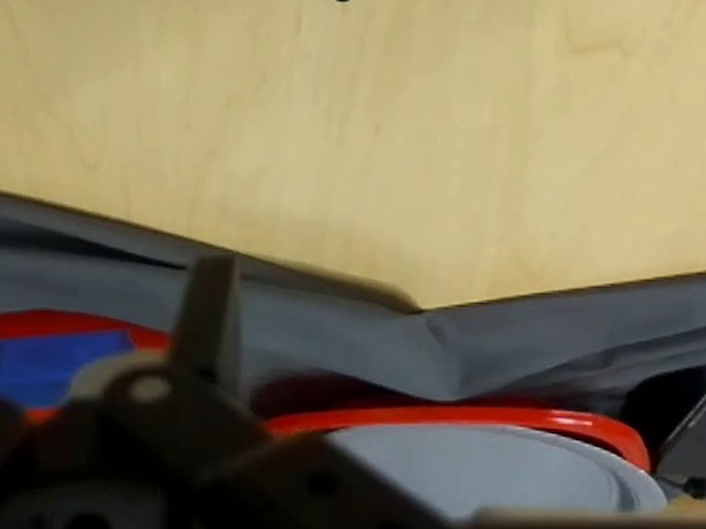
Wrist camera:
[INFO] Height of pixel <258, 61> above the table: 0.0cm.
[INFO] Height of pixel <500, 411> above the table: 4.6cm.
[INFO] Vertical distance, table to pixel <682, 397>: 4.1cm.
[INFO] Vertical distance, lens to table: 31.6cm.
